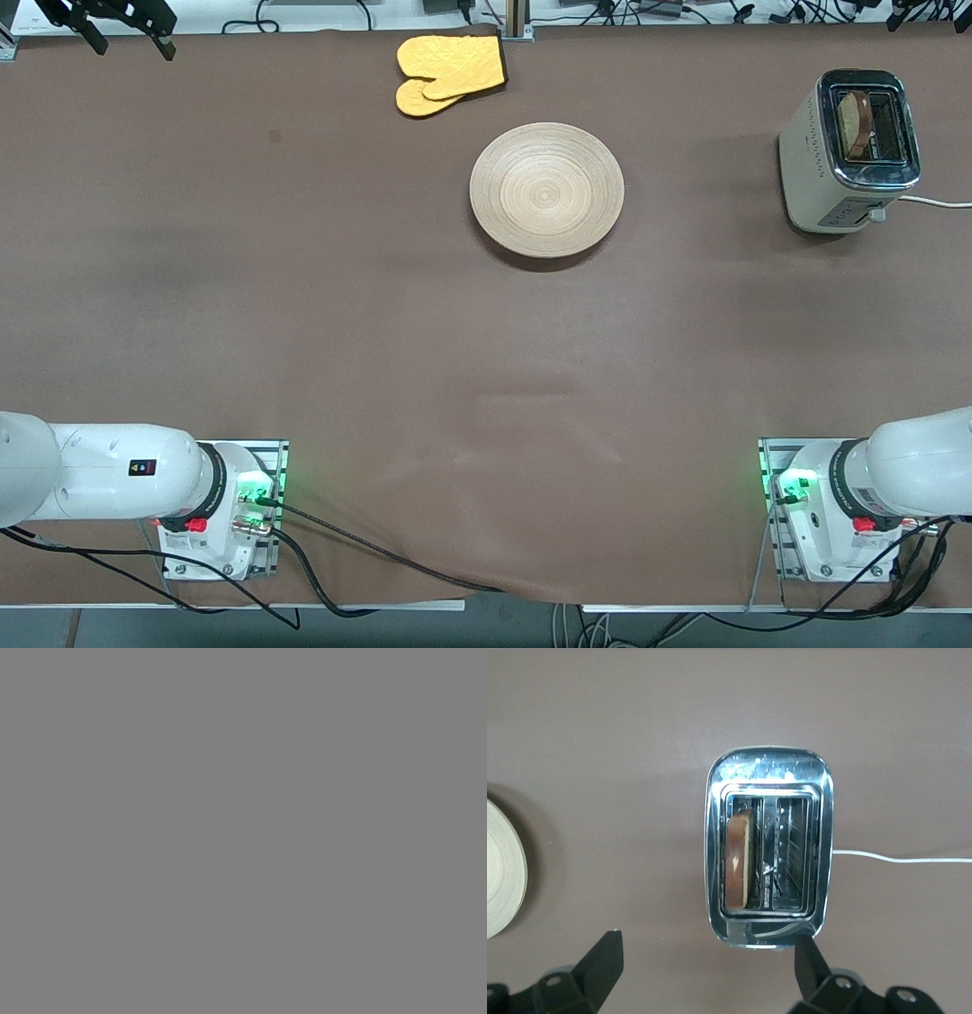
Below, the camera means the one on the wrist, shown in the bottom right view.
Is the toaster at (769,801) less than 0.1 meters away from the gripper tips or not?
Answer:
no
